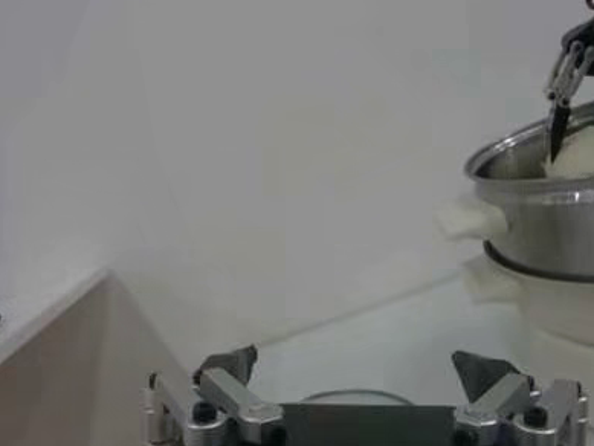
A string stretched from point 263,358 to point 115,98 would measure 42.2 cm.
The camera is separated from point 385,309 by 73.6 cm.
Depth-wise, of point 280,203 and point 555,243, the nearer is point 555,243.
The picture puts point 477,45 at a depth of 67.2 cm.
